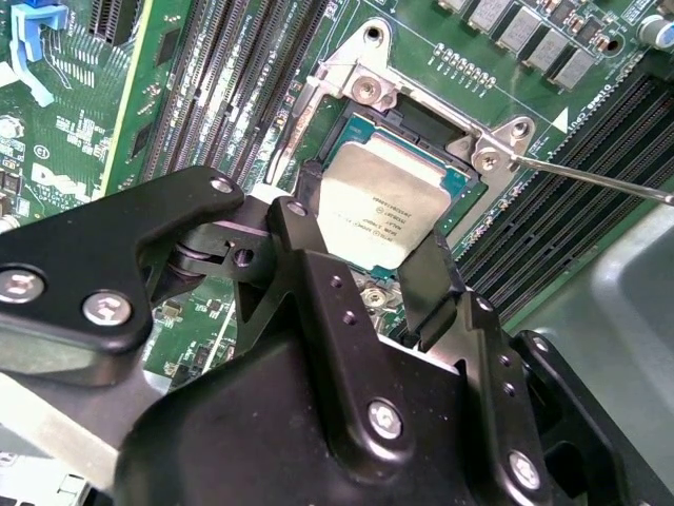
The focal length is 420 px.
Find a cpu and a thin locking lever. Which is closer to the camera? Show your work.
Cpu: at (384, 200), depth ~ 14.3 cm
Thin locking lever: at (601, 181), depth ~ 10.6 cm
Depths: 10.6 < 14.3
Closer: thin locking lever
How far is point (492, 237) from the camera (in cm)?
15.9
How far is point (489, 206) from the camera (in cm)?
15.1
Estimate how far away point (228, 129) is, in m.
0.135
